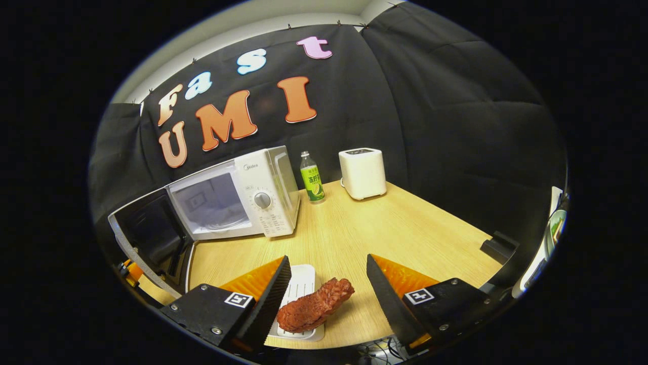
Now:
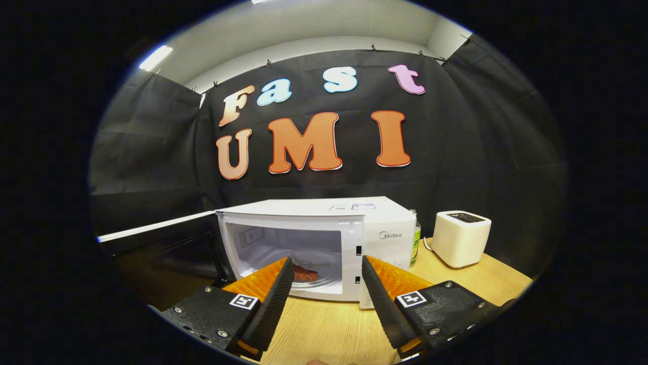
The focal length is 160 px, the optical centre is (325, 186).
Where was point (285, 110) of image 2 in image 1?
[208, 98]
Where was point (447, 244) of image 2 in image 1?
[346, 178]
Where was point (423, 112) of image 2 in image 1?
[329, 72]
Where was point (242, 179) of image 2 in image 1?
[185, 164]
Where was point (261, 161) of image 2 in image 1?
[196, 144]
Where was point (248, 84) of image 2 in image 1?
[177, 83]
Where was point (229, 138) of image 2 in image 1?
[167, 133]
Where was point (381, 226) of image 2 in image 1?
[244, 161]
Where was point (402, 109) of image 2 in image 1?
[307, 74]
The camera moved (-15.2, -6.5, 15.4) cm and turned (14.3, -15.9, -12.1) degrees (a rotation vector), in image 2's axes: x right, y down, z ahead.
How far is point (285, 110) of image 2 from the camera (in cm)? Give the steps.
In image 1: (208, 98)
Lens distortion: too large to triangulate
Estimated depth ≈ 72.9 cm
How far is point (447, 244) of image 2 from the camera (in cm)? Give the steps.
In image 1: (346, 178)
Lens distortion: too large to triangulate
Estimated depth ≈ 35.2 cm
